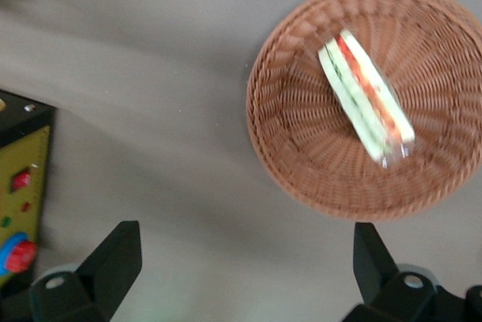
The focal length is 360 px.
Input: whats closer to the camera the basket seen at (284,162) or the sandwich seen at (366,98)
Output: sandwich
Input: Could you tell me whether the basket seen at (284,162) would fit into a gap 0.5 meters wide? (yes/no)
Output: yes
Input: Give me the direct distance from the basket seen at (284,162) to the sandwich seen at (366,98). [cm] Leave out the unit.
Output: 14.7
